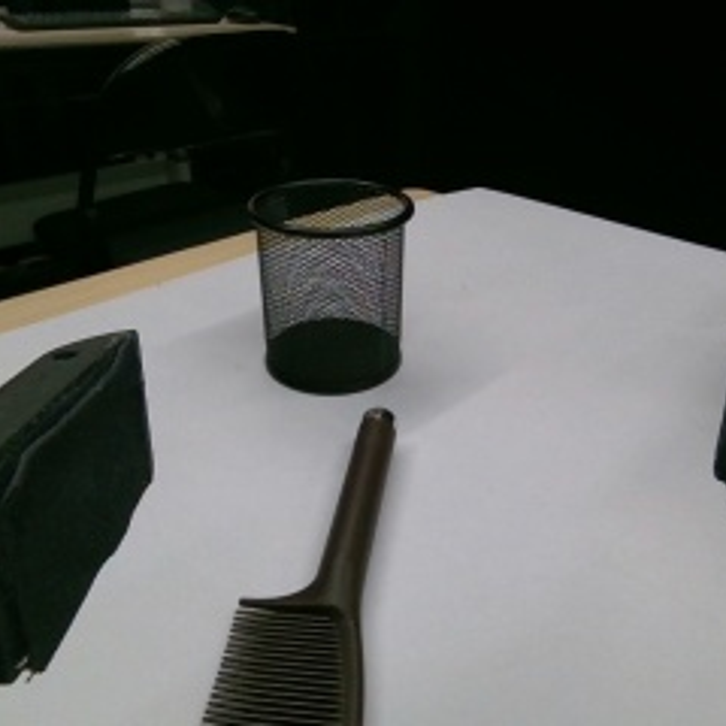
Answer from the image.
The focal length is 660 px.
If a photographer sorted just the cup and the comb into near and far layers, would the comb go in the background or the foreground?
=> the foreground
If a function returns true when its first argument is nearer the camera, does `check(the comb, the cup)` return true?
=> yes
